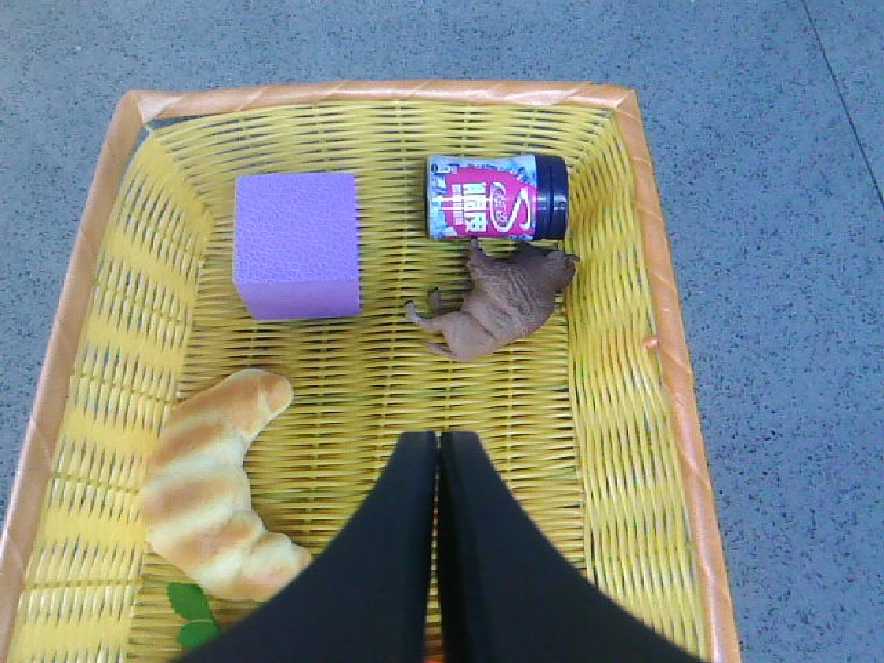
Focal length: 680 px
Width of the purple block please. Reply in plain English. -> The purple block: about 0.060 m.
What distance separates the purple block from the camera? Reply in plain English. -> The purple block sits about 0.341 m away.
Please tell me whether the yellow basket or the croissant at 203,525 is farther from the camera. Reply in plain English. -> The yellow basket, I'd say.
